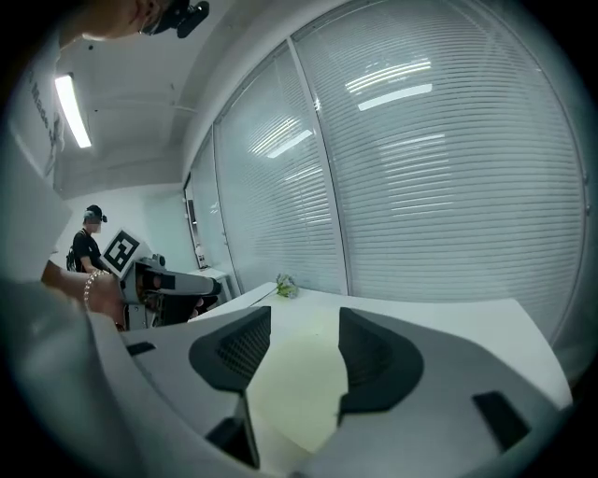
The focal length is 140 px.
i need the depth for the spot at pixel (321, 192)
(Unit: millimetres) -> Close to 574 mm.
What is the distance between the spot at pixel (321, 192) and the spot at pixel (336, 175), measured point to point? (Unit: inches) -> Roughly 3.6 in in a straight line.
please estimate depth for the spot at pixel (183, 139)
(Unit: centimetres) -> Around 198.6 cm.
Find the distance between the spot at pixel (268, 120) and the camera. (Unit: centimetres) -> About 67.6 cm.
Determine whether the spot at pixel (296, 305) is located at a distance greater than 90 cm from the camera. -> No.
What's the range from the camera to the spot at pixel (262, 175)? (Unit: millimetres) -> Close to 783 mm.
